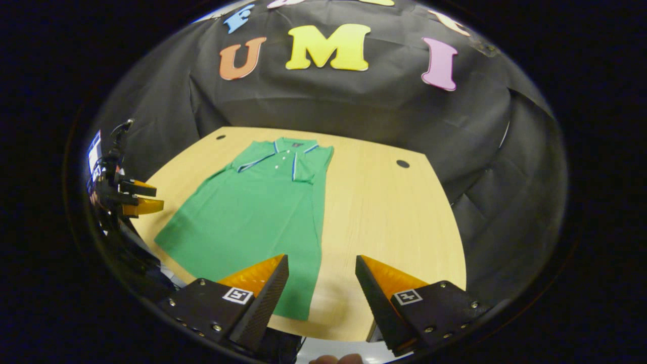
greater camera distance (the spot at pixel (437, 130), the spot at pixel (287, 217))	The spot at pixel (437, 130)
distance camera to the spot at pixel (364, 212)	13.9 in
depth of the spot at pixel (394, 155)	23.2 in
